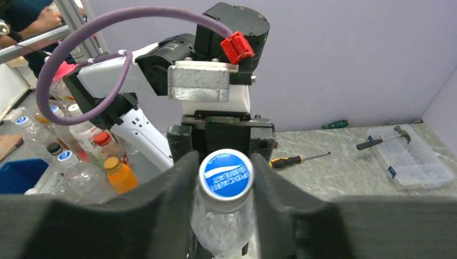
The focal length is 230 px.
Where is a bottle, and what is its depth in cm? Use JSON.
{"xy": [123, 179], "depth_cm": 63.8}
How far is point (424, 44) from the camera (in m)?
0.64
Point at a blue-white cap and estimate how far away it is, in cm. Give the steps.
Position in the image: (226, 174)
Edges: (226, 149), (226, 212)
Size in pixels = 212 - 149 = 63 px
Physical size ≈ 3.3 cm
Distance from the camera = focal length × physical size / size in pixels = 230 × 3.3 / 63 = 12.0 cm
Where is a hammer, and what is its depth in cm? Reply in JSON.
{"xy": [403, 134], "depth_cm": 68.9}
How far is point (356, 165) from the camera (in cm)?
69.3
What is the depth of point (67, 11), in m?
0.54
